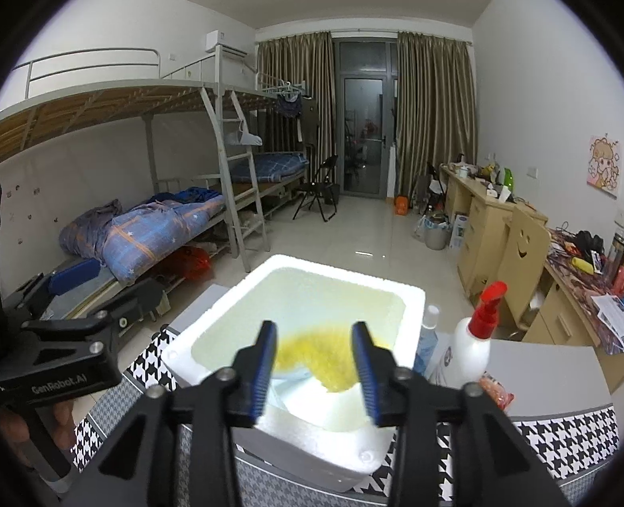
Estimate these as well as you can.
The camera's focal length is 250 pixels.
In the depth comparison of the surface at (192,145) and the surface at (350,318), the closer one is the surface at (350,318).
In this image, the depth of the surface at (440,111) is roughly 265 centimetres.
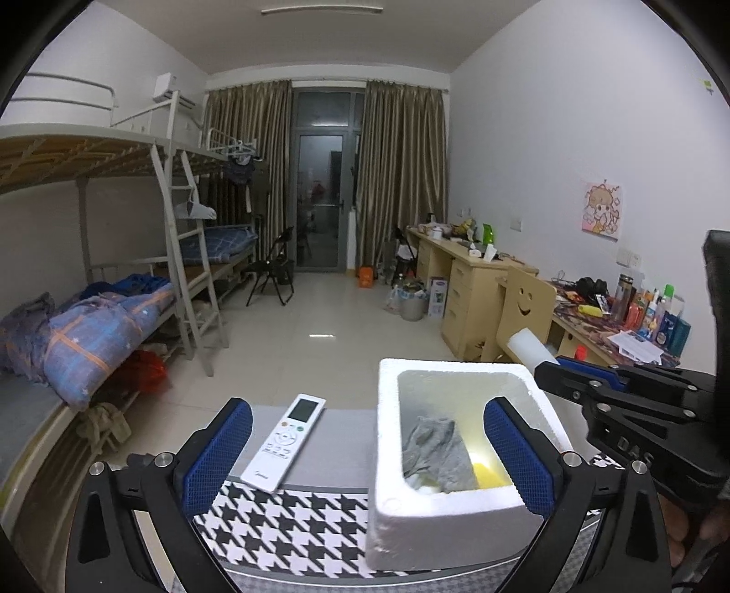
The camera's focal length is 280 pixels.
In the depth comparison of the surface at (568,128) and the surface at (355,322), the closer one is the surface at (568,128).
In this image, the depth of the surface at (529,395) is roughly 25 centimetres.
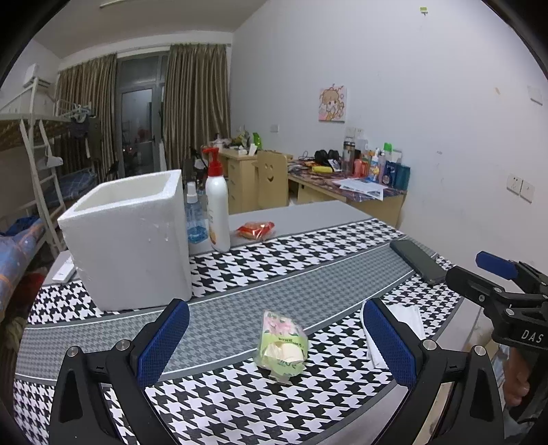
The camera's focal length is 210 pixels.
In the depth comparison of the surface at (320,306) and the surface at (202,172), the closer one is the surface at (320,306).
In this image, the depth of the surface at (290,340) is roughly 22 centimetres.
